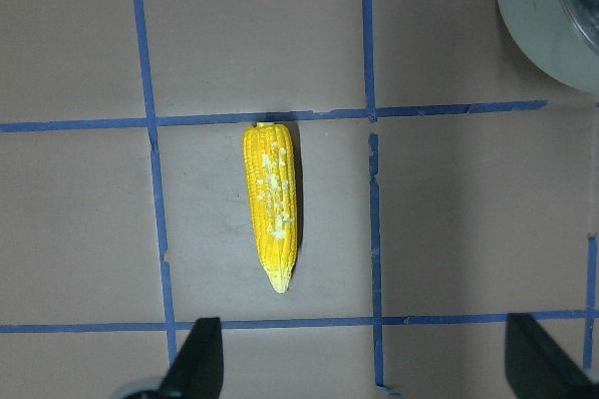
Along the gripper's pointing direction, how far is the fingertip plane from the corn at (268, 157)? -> ~30.0 centimetres.
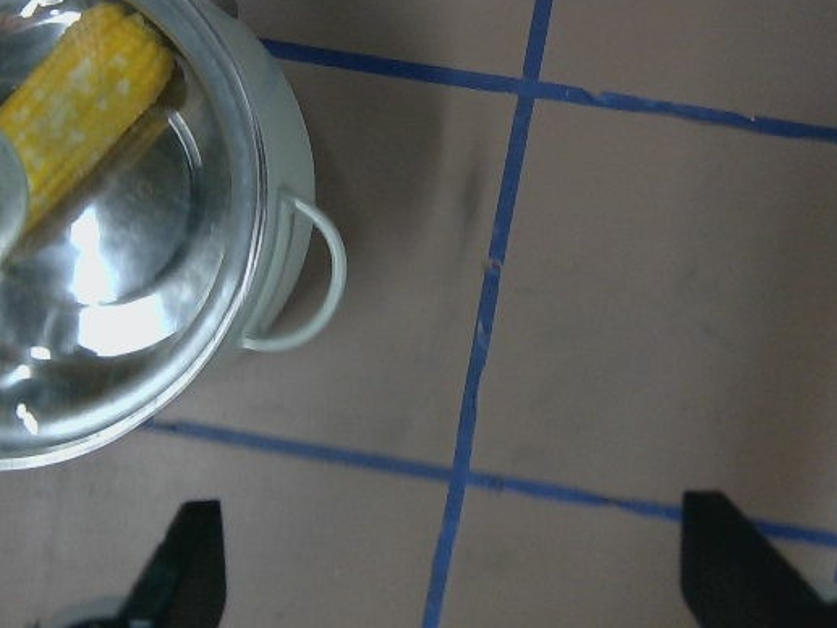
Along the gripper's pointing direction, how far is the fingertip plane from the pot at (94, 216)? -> ~24.4 centimetres.
